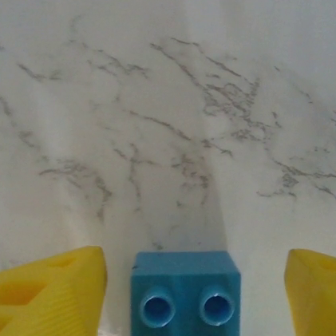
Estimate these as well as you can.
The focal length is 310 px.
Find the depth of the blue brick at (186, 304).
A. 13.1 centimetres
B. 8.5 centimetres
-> B. 8.5 centimetres
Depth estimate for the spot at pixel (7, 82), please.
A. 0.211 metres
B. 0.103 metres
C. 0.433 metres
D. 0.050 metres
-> B. 0.103 metres
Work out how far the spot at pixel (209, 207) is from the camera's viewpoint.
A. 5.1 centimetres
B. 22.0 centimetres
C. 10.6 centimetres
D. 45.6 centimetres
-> C. 10.6 centimetres
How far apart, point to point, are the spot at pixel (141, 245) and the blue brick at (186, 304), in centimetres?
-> 2.8 centimetres
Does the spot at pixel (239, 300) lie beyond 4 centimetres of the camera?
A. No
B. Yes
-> B. Yes
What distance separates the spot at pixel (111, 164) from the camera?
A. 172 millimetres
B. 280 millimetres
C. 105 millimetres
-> C. 105 millimetres
